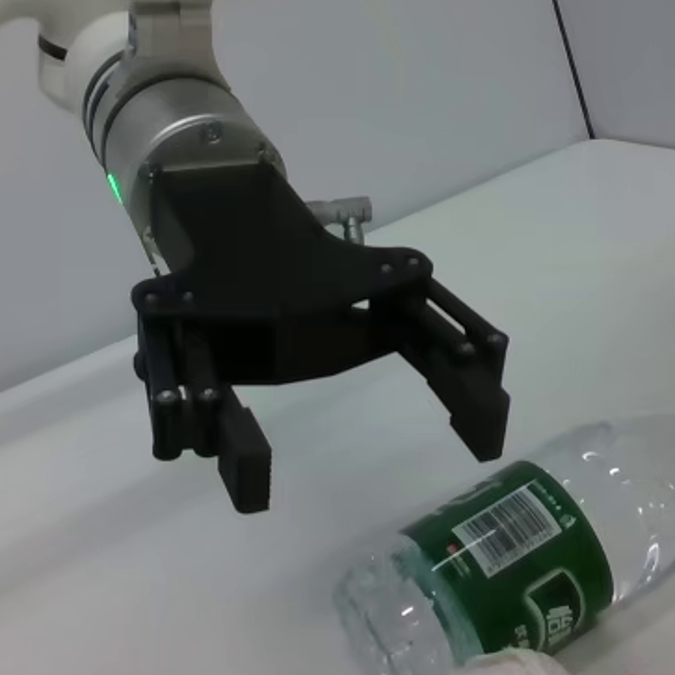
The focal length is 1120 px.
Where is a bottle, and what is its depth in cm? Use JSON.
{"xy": [566, 532], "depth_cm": 37.8}
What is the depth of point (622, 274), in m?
0.71
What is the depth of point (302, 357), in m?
0.32
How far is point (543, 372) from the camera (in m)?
0.61
